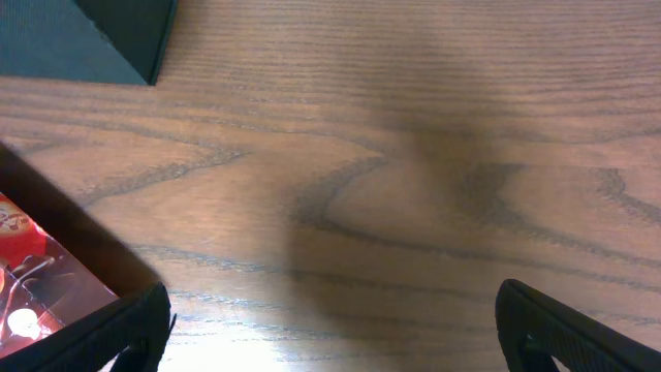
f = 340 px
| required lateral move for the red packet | Left |
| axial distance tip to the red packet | 35 mm |
